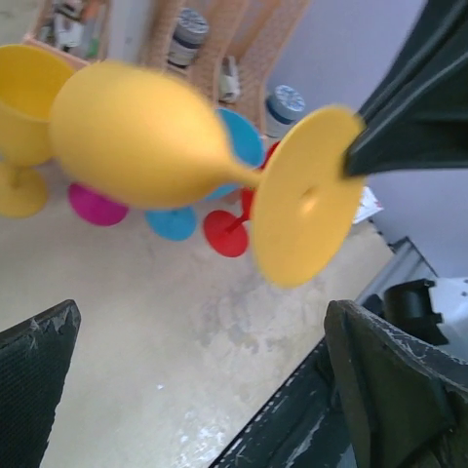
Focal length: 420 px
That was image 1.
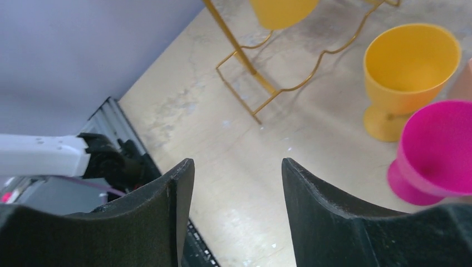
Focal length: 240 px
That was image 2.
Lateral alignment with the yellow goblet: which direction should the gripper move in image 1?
Left
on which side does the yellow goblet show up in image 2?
Right
